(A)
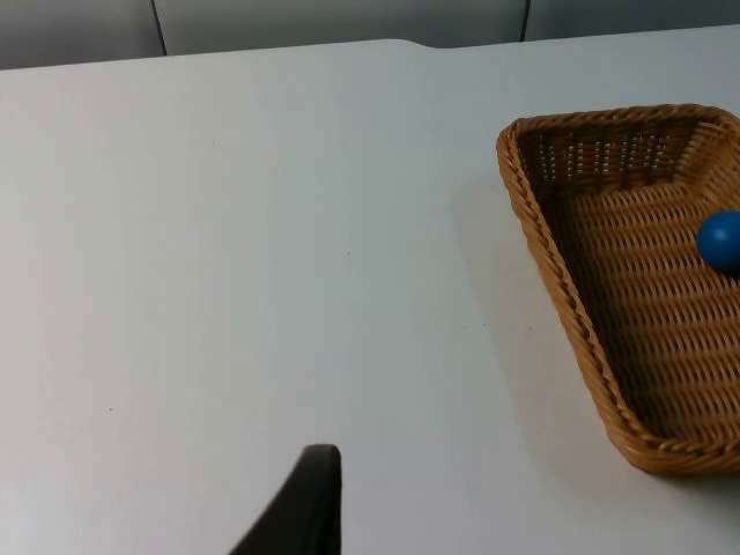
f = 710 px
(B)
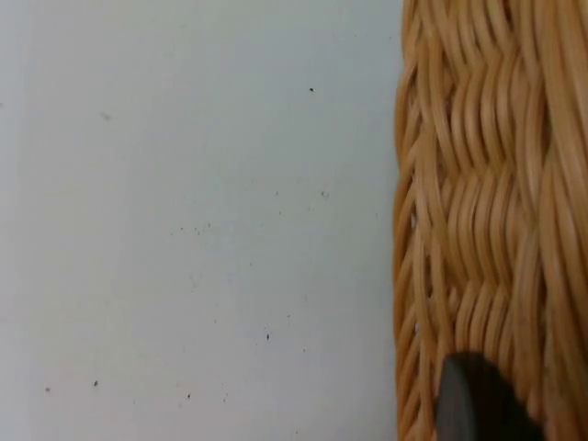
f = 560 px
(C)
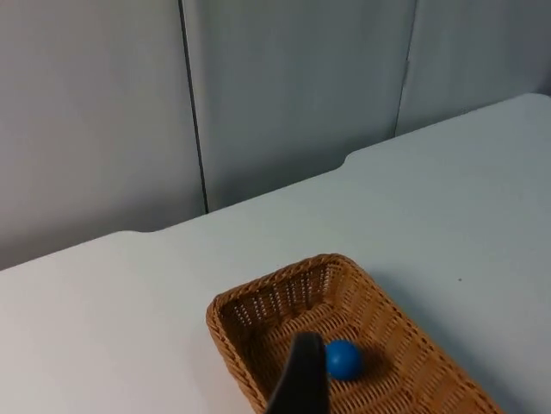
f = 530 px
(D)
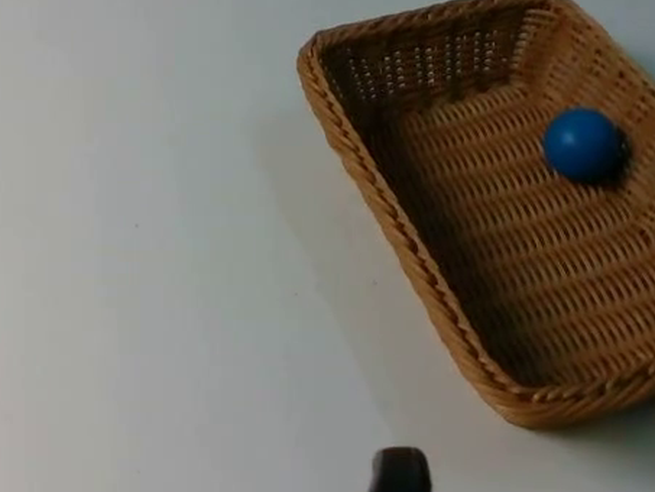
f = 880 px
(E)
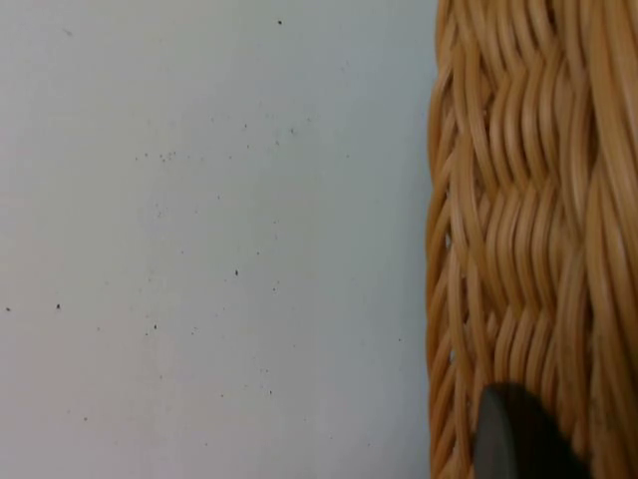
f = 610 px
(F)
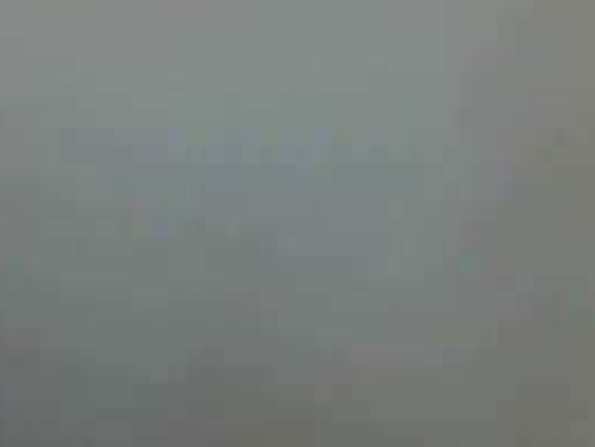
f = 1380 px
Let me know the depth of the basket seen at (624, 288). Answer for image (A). Somewhere near 20.2 inches.
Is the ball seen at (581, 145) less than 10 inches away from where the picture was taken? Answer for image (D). no
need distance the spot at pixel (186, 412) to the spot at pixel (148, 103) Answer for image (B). Roughly 4.3 inches in a straight line.
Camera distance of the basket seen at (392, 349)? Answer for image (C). It's 23.3 inches away.
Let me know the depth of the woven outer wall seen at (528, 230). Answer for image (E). Estimated at 4.7 inches.
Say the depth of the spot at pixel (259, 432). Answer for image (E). The depth is 9.4 inches.
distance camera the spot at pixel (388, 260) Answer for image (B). 9.9 inches, roughly.
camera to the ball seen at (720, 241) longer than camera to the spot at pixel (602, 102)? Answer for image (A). no
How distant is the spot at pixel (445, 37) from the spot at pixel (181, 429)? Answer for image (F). Around 1.8 inches, point to point.
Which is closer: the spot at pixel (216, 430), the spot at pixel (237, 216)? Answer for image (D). Going with the spot at pixel (216, 430).
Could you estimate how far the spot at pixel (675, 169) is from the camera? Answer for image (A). About 22.9 inches from the camera.
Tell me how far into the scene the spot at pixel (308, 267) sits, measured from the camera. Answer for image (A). 21.2 inches from the camera.
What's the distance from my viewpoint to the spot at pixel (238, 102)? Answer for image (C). Depth: 31.8 inches.
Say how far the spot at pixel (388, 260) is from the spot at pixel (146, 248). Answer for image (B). It's about 4.3 inches.
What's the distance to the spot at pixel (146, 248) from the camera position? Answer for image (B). Looks like 7.6 inches.
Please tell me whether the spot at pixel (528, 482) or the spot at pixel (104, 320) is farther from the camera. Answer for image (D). The spot at pixel (104, 320) is deeper.
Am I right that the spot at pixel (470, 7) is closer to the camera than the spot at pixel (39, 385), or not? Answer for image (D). no
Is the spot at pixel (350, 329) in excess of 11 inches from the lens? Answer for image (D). yes
